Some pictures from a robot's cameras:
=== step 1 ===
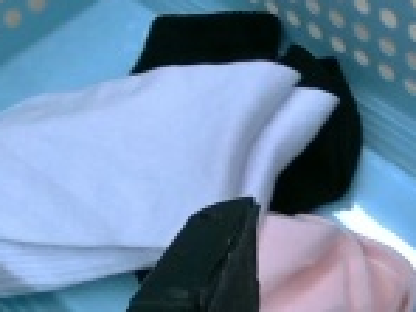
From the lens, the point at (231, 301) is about 81 millimetres away.
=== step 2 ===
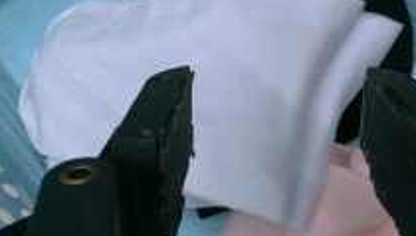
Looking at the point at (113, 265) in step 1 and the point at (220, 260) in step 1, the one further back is the point at (113, 265) in step 1.
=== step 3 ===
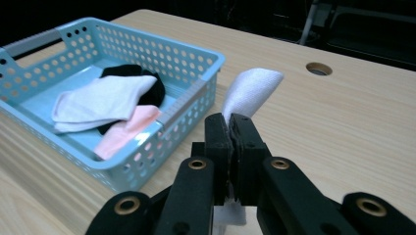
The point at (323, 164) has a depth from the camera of 266 millimetres.
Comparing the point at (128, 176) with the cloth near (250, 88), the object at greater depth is the point at (128, 176).
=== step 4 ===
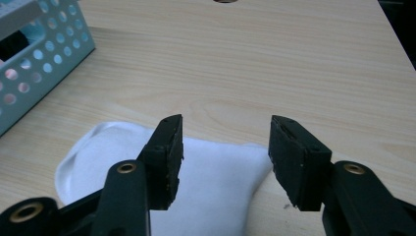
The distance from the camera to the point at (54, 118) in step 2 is 194 millimetres.
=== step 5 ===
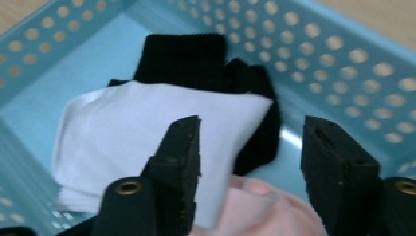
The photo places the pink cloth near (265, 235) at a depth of 167 millimetres.
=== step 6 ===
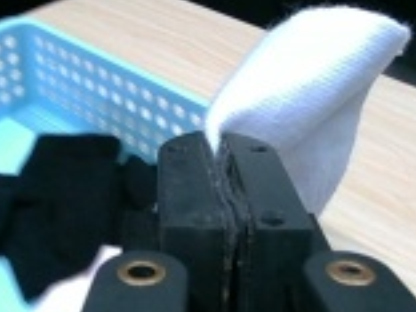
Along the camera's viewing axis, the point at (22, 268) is 356 millimetres out.
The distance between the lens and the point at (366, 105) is 557 millimetres.
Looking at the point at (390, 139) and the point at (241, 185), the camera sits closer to the point at (241, 185).
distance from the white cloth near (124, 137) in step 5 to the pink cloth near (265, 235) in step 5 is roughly 107 millimetres
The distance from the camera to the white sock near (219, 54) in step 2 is 167 millimetres.
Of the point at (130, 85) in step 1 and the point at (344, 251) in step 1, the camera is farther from the point at (130, 85) in step 1.
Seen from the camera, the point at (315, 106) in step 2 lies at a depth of 156 millimetres.
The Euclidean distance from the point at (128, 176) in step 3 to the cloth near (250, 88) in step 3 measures 154 millimetres.
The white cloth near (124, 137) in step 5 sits 193 millimetres from the camera.
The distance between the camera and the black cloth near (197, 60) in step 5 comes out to 231 millimetres.
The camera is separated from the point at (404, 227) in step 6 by 433 millimetres.
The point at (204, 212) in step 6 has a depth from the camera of 83 millimetres.
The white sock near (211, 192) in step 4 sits 153 millimetres from the camera.
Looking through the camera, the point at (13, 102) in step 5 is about 255 millimetres away.
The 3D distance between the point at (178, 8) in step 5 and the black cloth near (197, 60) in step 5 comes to 62 millimetres.
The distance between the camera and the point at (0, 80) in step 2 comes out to 237 millimetres.
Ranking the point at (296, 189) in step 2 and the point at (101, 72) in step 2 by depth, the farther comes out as the point at (101, 72) in step 2.
